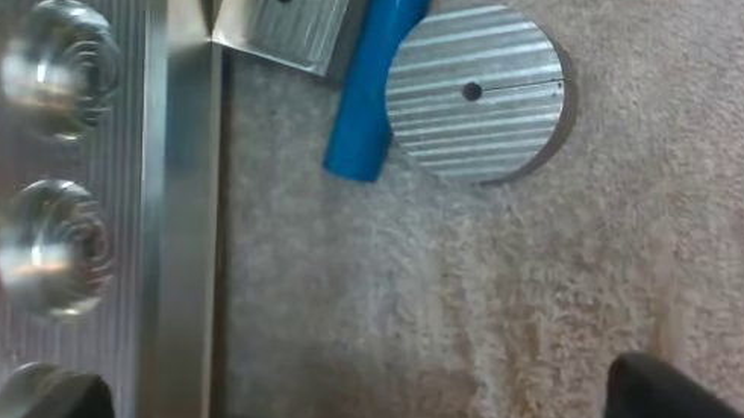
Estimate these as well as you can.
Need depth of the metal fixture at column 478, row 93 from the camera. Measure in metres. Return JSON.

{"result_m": 0.250}

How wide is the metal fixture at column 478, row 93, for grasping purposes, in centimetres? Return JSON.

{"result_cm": 5.0}

